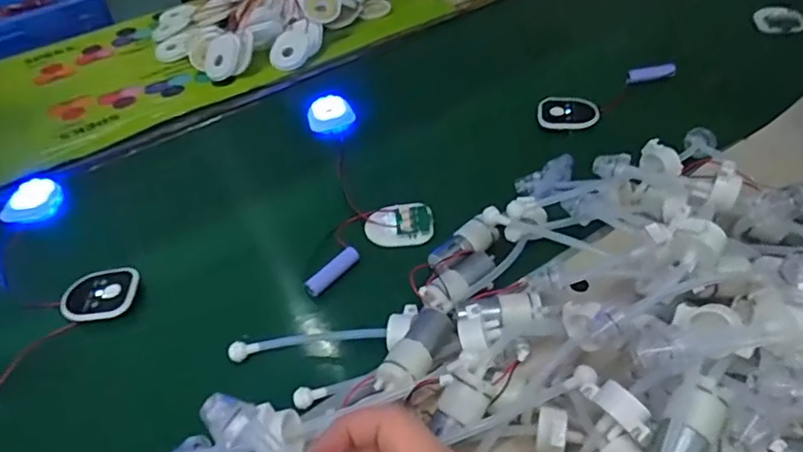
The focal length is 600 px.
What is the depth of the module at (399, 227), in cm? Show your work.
Opposite edges: (364, 229), (434, 222)
Actual span ≈ 6.1 cm
Span in pixels = sqrt((434 - 364)^2 + (229 - 222)^2) = 70 px
Distance = focal length * actual span / span in pixels = 600 * 6.1 / 70 = 52.3 cm
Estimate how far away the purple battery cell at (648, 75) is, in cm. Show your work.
Opposite edges: (626, 77), (676, 69)
Actual span ≈ 5.4 cm
Span in pixels = sqrt((676 - 626)^2 + (77 - 69)^2) = 51 px
Distance = focal length * actual span / span in pixels = 600 * 5.4 / 51 = 63.5 cm
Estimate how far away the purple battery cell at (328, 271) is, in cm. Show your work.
Opposite edges: (307, 293), (357, 250)
Actual span ≈ 5.3 cm
Span in pixels = sqrt((357 - 307)^2 + (293 - 250)^2) = 66 px
Distance = focal length * actual span / span in pixels = 600 * 5.3 / 66 = 48.2 cm
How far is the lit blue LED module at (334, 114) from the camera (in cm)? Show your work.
Opposite edges: (307, 116), (356, 116)
Actual span ≈ 5.4 cm
Span in pixels = 356 - 307 = 49 px
Distance = focal length * actual span / span in pixels = 600 * 5.4 / 49 = 66.1 cm
